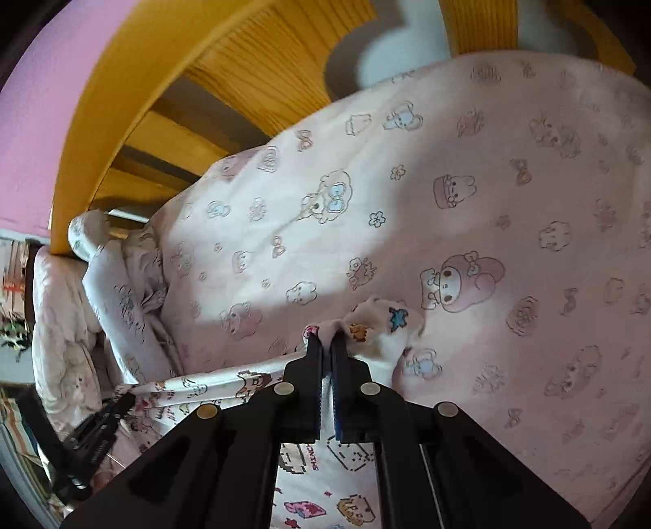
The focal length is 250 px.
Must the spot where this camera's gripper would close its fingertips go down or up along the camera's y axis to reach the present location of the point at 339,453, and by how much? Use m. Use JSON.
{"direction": "down", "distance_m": 0.058}

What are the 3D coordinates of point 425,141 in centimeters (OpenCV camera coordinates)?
(5.7, -7.5, 12.0)

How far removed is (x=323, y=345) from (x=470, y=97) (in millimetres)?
161

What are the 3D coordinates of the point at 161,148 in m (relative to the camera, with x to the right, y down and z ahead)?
(-0.142, -0.108, 0.163)

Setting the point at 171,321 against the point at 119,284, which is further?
the point at 171,321

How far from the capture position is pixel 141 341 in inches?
7.68

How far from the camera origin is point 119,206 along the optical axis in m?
0.217

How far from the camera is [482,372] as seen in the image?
104 millimetres

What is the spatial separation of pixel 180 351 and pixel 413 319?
23.0 centimetres

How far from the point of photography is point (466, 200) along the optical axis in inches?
4.43

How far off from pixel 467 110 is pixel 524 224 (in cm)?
7.2

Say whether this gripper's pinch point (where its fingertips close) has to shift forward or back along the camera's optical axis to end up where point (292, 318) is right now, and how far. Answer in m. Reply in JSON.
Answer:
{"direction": "forward", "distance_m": 0.035}

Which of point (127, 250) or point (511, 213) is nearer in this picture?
point (511, 213)

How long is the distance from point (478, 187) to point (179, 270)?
0.837ft

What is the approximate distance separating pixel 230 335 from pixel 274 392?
136mm

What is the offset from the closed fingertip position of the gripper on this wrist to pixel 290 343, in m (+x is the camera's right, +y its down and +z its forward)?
(-0.025, 0.011, 0.035)

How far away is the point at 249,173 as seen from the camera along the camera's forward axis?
0.177m

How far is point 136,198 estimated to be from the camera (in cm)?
22.0

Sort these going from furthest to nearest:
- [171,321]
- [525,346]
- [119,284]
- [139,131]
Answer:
[171,321]
[119,284]
[139,131]
[525,346]

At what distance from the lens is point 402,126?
0.413 feet

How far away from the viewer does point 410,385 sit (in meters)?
0.123

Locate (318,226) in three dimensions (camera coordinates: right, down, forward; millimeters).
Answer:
(-5, -30, 159)

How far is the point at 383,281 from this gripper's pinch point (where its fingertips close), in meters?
0.045

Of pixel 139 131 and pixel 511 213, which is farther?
pixel 139 131

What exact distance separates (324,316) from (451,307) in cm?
7.4

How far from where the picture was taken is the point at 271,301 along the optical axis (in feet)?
0.572

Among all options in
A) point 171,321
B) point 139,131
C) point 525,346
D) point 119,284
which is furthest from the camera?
point 171,321
